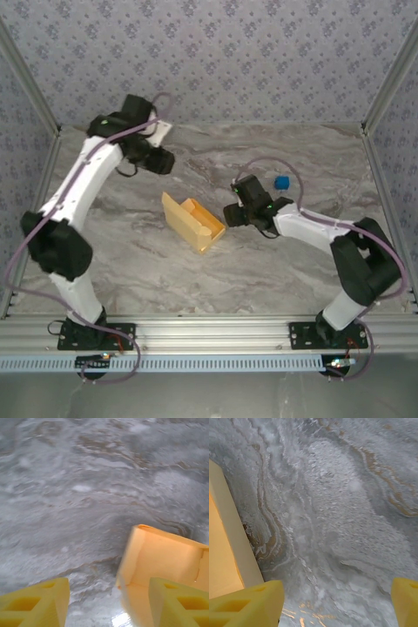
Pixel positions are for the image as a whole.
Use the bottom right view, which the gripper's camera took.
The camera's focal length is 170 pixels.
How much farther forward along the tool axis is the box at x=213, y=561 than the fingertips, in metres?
0.058 m
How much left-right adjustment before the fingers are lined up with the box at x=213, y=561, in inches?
left: 4.5 in
